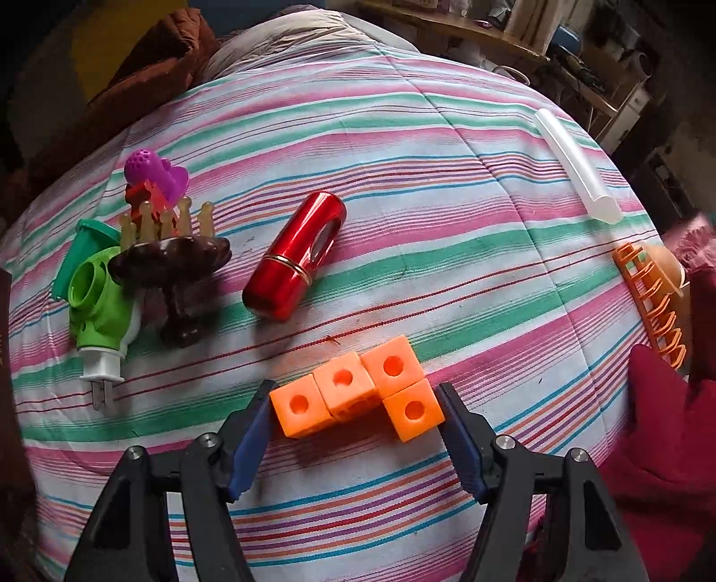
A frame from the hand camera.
**Question:** If the image were flipped only top to bottom, which side of the brown comb-like toy @ 175,260 would the orange linked cubes @ 358,394 be on, right or left?
a) right b) left
**Answer:** a)

**Question:** Between saying the brown comb-like toy @ 175,260 is on the photo's right and saying it is on the photo's left, which is accurate, the second or the first?
a) the second b) the first
**Answer:** a)

